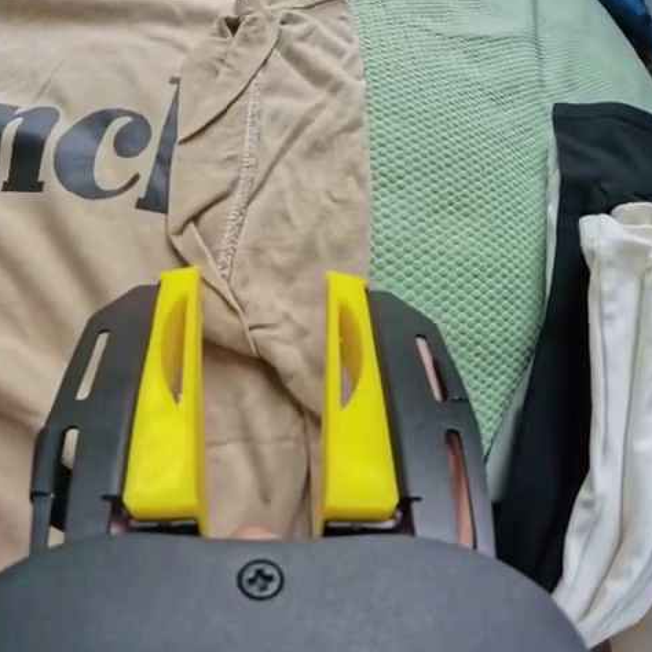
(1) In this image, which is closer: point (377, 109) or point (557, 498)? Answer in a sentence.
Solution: Weighing point (377, 109) against point (557, 498) for camera distance, the nearer is point (557, 498).
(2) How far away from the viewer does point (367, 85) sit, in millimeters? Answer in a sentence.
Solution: Point (367, 85) is at a depth of 230 mm.
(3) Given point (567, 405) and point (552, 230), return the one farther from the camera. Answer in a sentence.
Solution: As for point (567, 405) and point (552, 230), the farther away is point (552, 230).
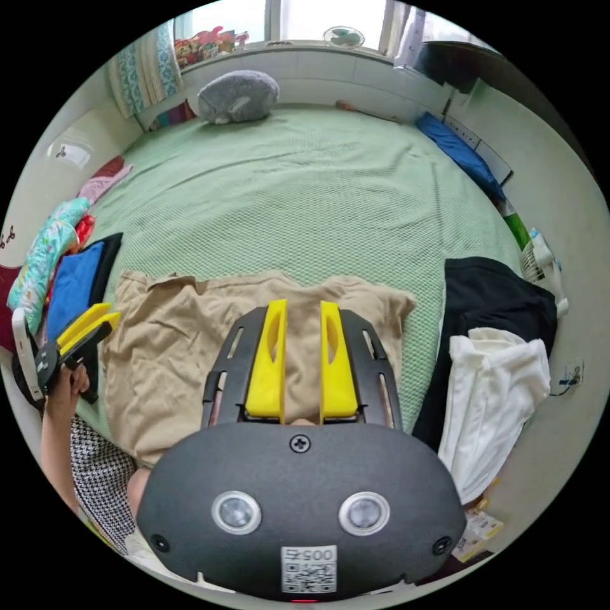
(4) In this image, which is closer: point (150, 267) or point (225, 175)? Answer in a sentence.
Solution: Weighing point (150, 267) against point (225, 175) for camera distance, the nearer is point (150, 267).
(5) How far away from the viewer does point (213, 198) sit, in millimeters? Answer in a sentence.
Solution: Point (213, 198) is at a depth of 299 mm.
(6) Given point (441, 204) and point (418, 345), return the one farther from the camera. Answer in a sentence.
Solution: As for point (441, 204) and point (418, 345), the farther away is point (441, 204).
